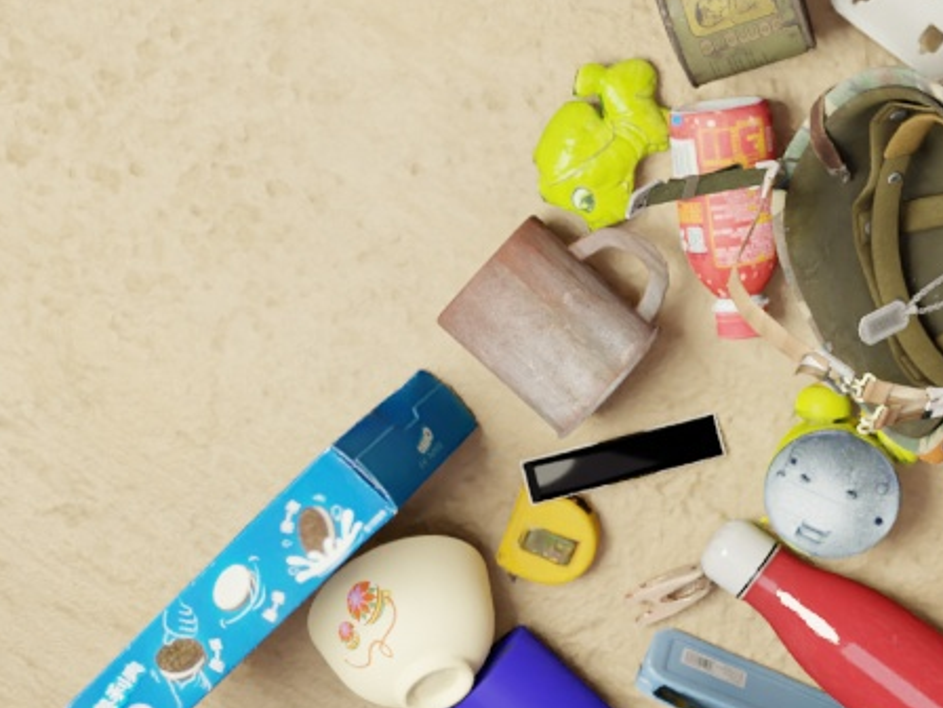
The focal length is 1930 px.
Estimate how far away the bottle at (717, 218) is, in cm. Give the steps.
Opposite edges: (723, 98), (722, 339)
Actual span ≈ 14.1 cm
Apparent span = √((723 − 722)² + (339 − 98)²) = 241 px
Depth = focal length × actual span ÷ apparent span = 1930 × 14.1 ÷ 241 = 112.9 cm
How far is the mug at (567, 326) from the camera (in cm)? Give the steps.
Opposite edges: (650, 242), (513, 394)
Actual span ≈ 12.1 cm
Apparent span = √((650 − 513)² + (394 − 242)²) = 205 px
Depth = focal length × actual span ÷ apparent span = 1930 × 12.1 ÷ 205 = 113.9 cm
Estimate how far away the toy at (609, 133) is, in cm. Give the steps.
Opposite edges: (648, 60), (560, 209)
Actual span ≈ 10.2 cm
Apparent span = √((648 − 560)² + (209 − 60)²) = 173 px
Depth = focal length × actual span ÷ apparent span = 1930 × 10.2 ÷ 173 = 113.8 cm
